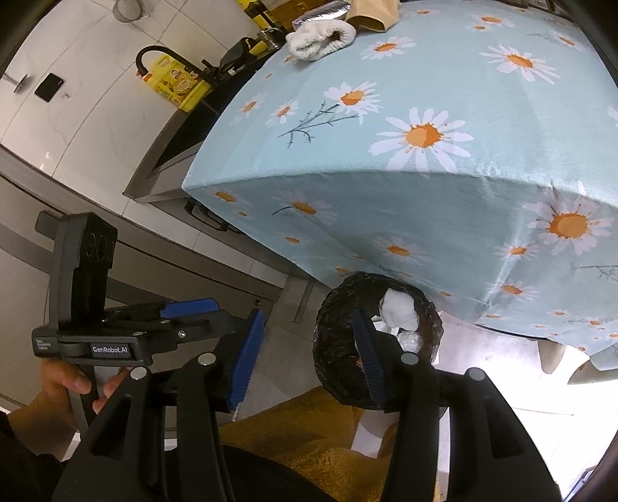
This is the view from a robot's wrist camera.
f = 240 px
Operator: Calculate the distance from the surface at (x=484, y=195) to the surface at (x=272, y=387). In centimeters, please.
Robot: 120.3 centimeters
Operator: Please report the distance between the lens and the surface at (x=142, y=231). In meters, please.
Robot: 0.651 meters
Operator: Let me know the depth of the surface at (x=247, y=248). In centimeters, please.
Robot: 101.0 centimeters
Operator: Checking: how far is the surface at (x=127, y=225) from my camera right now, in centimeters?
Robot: 60.6 centimeters
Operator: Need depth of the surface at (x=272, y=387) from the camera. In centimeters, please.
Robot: 104.6 centimeters
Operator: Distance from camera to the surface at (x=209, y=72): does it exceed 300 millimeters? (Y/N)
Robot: Y
